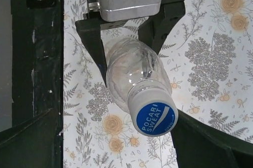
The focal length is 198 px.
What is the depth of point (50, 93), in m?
0.43
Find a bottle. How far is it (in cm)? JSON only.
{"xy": [136, 73], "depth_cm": 16.1}
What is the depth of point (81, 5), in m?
0.42
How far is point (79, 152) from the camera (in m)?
0.41
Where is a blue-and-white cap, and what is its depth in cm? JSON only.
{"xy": [155, 116], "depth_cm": 12.4}
